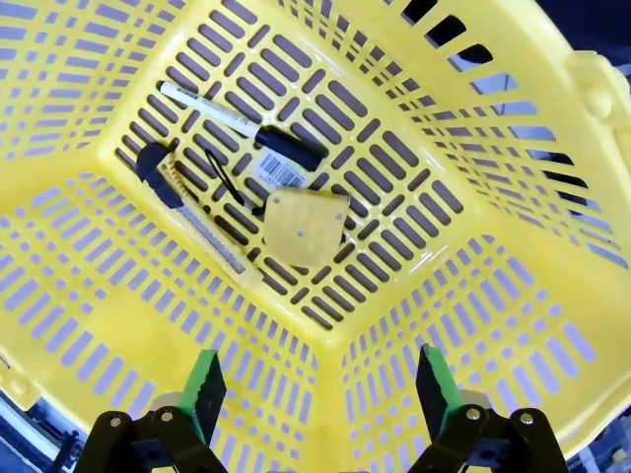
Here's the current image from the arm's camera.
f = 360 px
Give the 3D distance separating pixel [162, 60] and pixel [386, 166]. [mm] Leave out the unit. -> 194
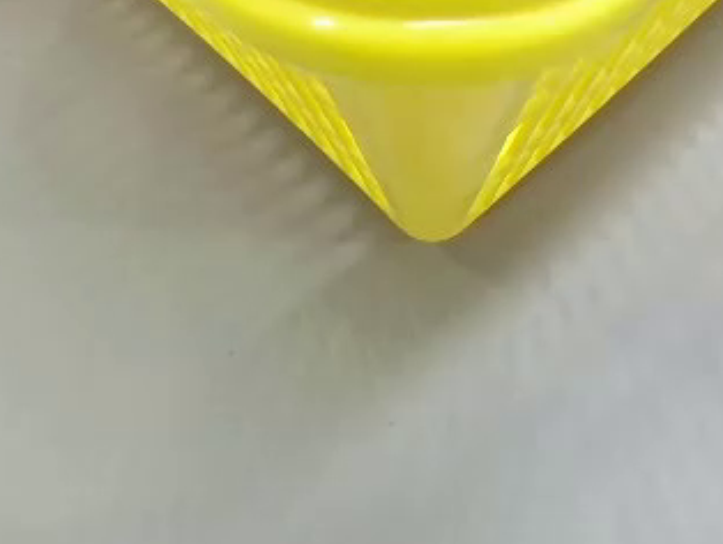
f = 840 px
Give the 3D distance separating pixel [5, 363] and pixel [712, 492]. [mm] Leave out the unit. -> 229
